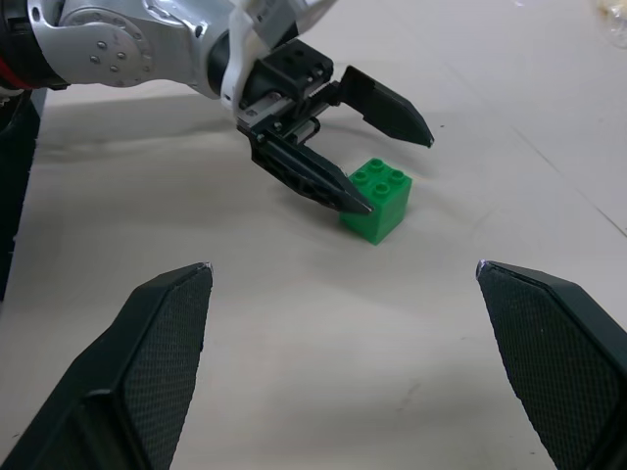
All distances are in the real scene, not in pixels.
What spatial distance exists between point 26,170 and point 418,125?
28.6cm

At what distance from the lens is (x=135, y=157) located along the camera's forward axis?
0.294 m

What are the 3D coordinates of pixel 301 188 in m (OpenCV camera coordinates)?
(-0.004, -0.026, 0.220)

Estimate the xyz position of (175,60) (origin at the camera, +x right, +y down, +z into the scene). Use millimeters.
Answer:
(-79, -105, 231)

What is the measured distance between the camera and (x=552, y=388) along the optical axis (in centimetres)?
7.2

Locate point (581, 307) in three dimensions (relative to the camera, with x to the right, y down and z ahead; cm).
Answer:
(5.0, 1.3, 7.0)

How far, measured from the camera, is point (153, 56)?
229 millimetres

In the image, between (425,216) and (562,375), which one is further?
(425,216)

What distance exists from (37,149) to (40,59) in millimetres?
103

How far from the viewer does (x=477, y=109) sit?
13.31 inches

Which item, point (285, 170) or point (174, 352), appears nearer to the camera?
point (174, 352)

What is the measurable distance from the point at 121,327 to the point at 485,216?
24.3 centimetres

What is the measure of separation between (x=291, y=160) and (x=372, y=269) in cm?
7.9

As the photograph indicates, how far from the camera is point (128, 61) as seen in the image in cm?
22.8

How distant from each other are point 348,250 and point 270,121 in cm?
8.8

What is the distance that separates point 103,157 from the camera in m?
0.296

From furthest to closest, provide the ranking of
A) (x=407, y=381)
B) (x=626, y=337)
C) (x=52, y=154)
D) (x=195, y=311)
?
(x=52, y=154), (x=407, y=381), (x=195, y=311), (x=626, y=337)

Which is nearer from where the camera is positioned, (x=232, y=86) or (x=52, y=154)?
(x=232, y=86)

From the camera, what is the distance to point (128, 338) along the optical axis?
0.209 feet

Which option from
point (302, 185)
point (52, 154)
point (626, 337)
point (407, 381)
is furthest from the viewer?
point (52, 154)

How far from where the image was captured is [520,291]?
8.2 cm

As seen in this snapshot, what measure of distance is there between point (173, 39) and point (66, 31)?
0.058 metres

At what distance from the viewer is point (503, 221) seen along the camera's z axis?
0.253 m
